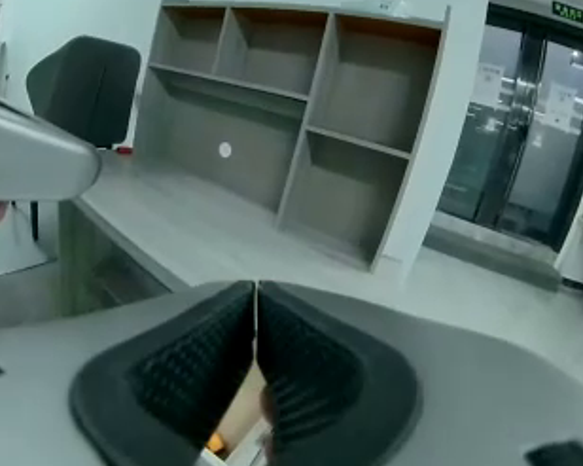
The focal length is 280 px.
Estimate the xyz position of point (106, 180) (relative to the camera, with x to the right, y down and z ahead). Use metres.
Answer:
(-0.501, -0.118, 0.677)

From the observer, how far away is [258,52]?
2.388 feet

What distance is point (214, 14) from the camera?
0.684 metres

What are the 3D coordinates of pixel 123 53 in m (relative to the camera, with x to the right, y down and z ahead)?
(-0.591, -0.596, 0.755)

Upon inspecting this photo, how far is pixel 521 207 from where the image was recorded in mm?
2627

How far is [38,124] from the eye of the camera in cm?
7.8

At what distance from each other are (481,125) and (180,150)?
3064 mm

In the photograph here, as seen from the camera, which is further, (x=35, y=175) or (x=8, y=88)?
(x=8, y=88)

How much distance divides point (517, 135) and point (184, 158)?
3.242m

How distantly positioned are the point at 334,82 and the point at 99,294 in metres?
1.159

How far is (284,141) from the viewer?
0.786m

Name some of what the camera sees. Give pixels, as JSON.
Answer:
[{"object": "screwdriver", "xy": [216, 446]}]

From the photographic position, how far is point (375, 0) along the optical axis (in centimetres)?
47.9

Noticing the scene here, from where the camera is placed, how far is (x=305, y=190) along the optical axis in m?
0.802

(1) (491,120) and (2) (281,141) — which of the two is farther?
(1) (491,120)

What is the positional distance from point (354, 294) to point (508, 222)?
3057 mm

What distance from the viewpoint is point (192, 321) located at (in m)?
0.081

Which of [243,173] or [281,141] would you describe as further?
[243,173]
